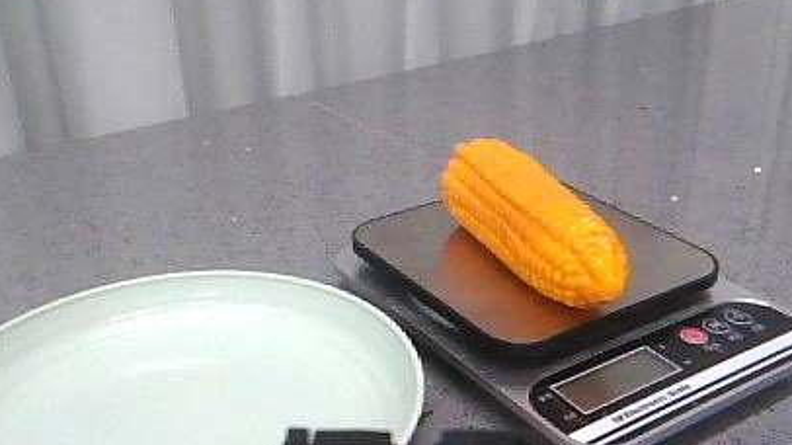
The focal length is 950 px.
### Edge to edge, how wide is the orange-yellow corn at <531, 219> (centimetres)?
4.7 centimeters

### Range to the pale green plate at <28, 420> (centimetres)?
39.9 centimeters

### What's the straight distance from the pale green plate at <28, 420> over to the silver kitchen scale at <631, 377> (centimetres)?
25.1 centimeters

